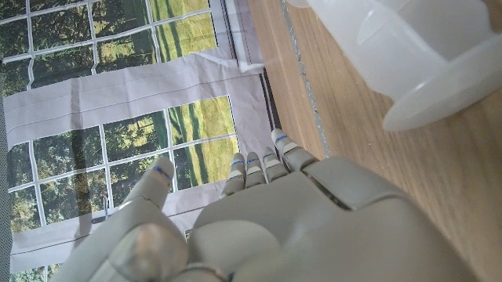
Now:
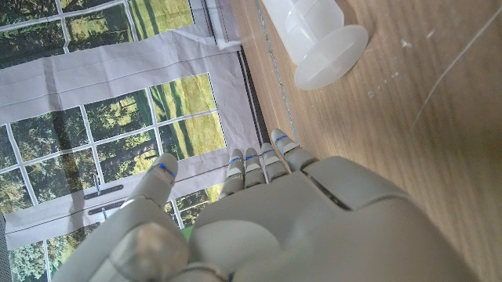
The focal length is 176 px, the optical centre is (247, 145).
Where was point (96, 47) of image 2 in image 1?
[121, 69]
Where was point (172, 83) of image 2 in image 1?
[191, 105]
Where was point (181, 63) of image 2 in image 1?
[202, 85]
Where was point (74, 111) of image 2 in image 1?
[93, 130]
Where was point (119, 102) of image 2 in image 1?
[137, 122]
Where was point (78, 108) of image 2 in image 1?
[97, 127]
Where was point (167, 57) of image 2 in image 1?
[188, 79]
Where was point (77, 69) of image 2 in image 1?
[101, 89]
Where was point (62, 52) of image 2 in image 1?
[89, 74]
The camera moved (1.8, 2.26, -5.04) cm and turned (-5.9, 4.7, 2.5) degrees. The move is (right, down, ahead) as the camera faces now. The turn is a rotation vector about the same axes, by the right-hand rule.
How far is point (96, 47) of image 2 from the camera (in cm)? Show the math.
In image 1: (121, 69)
Lens distortion: small, but non-square pixels can throw off triangulation
Estimated depth ~ 54.2 cm
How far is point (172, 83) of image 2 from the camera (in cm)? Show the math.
In image 1: (191, 105)
Lens distortion: small, but non-square pixels can throw off triangulation
Estimated depth ~ 54.9 cm
